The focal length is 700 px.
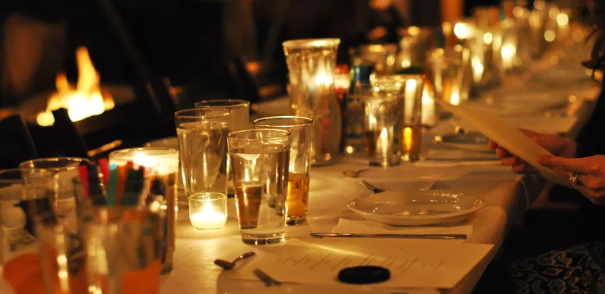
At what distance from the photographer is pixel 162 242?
96cm

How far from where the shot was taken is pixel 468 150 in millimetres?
1826

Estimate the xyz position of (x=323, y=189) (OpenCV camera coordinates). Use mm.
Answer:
(45, 88, 1462)

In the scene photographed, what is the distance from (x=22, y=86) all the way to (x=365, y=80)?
10.0ft

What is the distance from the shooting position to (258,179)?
42.2 inches

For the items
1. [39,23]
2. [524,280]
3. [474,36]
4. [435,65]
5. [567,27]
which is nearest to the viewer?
[524,280]

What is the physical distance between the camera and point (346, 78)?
72.1 inches

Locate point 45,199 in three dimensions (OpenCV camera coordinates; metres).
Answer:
(-0.33, 0.07, 0.89)

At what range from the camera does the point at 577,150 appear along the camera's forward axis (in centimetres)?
175

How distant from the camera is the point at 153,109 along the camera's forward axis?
2.35 metres

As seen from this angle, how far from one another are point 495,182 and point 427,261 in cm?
57

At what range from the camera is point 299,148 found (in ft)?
4.15

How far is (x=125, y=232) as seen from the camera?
2.46ft

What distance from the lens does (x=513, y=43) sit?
382 centimetres

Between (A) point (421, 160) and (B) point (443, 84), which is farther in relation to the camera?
(B) point (443, 84)

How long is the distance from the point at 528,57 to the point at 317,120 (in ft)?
9.35

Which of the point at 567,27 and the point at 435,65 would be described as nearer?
the point at 435,65

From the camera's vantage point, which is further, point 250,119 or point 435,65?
point 435,65

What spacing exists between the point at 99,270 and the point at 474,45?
2.66 metres

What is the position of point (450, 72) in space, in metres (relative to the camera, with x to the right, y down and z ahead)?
(0.56, -0.28, 2.66)

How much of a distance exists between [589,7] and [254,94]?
4.56ft

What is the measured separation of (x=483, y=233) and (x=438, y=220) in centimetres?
8

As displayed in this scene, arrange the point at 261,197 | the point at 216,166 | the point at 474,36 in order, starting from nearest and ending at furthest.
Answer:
1. the point at 261,197
2. the point at 216,166
3. the point at 474,36
